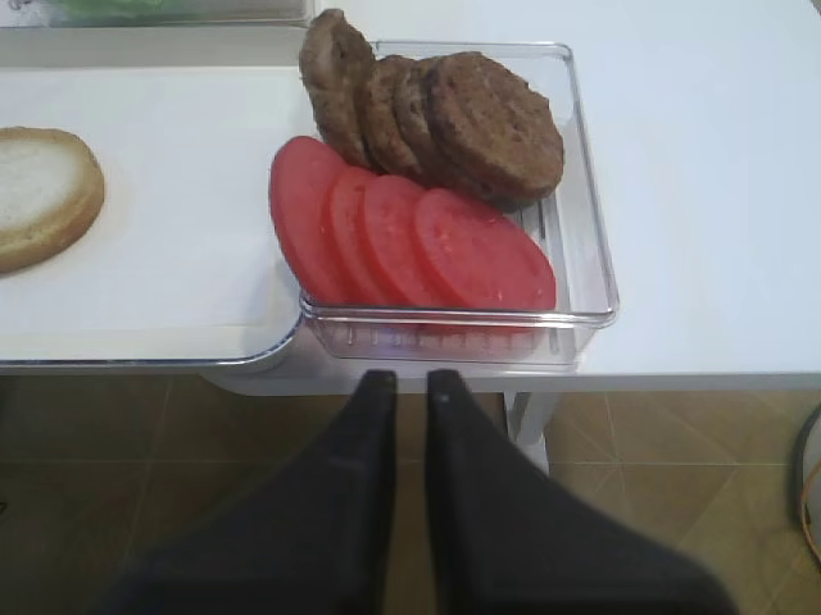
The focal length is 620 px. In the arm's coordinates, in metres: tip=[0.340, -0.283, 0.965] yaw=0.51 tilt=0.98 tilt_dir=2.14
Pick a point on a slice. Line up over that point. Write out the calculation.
Slice: pixel (53, 185)
Where the gripper would land: (440, 569)
Offset right in the picture ~ -0.201 m
Offset up in the picture ~ 0.186 m
Picture right, in the arm's axes = (cos(yaw), sin(yaw)) = (cos(0.51), sin(0.51)) = (0.873, 0.488)
Picture up, in the arm's axes = (-sin(yaw), cos(yaw)) = (-0.488, 0.873)
Move = offset right * picture right + offset up * picture up = -0.201 * (0.873, 0.488) + 0.186 * (-0.488, 0.873) = (-0.266, 0.064) m
New position = tip + move = (0.340, -0.283) + (-0.266, 0.064) = (0.074, -0.219) m
Length of the move = sqrt((-0.266)**2 + 0.064**2) = 0.274 m
Lined up before moving (within 0.02 m)? 0.274 >= 0.02, so no
